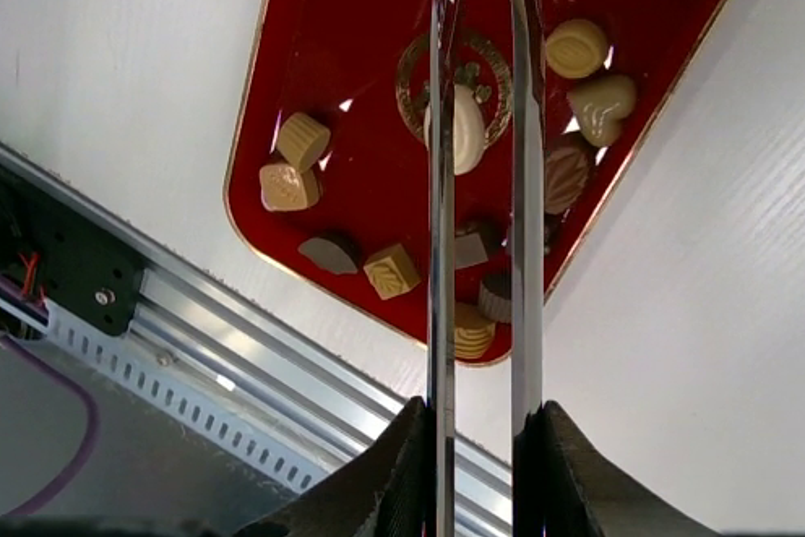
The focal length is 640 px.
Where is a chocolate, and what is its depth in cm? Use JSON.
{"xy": [576, 49], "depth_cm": 24.4}
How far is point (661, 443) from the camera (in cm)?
35.0
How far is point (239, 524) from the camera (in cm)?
48.8
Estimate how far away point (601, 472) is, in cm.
9.8
